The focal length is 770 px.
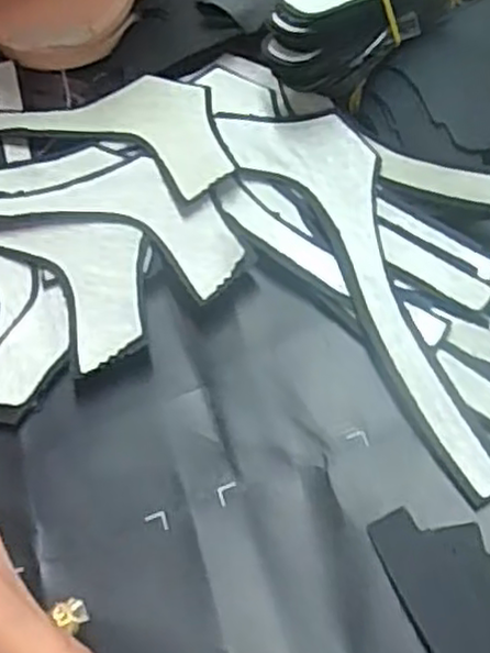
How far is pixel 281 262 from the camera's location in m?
0.30

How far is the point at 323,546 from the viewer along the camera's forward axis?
25.2 centimetres

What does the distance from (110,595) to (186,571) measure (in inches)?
0.96

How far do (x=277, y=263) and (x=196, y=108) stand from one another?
0.09 metres

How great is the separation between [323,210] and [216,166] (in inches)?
1.87

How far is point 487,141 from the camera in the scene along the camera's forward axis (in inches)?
11.27

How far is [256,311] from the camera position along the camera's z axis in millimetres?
301

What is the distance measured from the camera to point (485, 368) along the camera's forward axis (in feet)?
0.87

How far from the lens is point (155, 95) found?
0.34 metres

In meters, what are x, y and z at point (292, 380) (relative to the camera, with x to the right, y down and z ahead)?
(0.018, 0.019, 0.280)

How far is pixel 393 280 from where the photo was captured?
0.28 meters

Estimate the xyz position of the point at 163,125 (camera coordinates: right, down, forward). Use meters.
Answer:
(-0.035, -0.088, 0.334)

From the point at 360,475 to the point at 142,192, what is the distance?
14.5 centimetres

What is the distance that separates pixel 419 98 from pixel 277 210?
0.246 ft

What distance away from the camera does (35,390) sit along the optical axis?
0.29 m

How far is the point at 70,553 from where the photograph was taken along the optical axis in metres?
0.26

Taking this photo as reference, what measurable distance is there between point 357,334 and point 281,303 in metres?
0.03

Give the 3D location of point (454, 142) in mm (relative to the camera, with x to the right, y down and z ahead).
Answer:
(83, -73, 291)

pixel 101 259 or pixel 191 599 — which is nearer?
pixel 191 599
